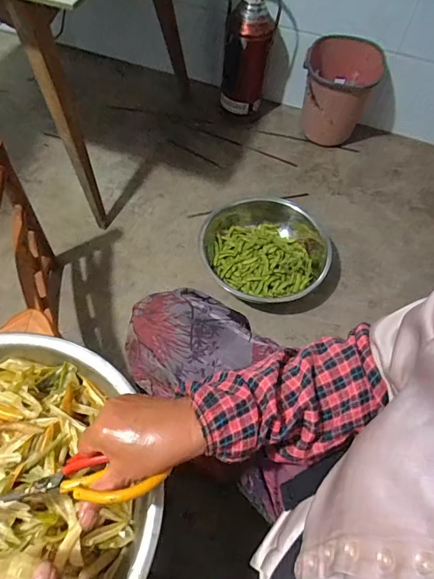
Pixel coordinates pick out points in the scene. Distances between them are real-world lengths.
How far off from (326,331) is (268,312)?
0.159 m

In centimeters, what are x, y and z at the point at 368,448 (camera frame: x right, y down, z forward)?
(11.2, 11.8, 29.8)

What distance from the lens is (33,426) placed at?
0.438m

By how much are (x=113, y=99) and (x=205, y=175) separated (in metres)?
0.415

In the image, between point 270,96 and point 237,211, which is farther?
point 270,96

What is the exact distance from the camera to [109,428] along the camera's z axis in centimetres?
35.8

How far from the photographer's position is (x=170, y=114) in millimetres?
1372

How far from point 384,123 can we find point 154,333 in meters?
1.372

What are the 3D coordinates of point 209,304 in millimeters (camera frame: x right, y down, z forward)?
(-9, 19, 491)

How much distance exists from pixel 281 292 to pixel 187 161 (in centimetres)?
61.2

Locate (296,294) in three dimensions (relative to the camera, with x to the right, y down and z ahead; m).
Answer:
(0.199, 0.013, 1.001)

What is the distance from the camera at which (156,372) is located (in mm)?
465

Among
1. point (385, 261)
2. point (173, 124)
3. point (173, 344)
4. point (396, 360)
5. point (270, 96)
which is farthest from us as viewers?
point (270, 96)

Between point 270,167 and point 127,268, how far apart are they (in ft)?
1.959

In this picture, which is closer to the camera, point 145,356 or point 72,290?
point 145,356

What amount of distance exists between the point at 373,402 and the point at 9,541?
36.7 centimetres

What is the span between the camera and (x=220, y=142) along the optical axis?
1.362 m

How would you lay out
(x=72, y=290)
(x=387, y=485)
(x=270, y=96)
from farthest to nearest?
1. (x=270, y=96)
2. (x=72, y=290)
3. (x=387, y=485)

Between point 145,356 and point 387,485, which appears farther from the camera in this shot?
point 145,356

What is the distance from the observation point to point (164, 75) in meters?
1.470

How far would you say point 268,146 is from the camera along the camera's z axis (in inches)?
56.09

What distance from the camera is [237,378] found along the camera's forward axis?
1.284 feet

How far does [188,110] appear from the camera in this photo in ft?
4.522
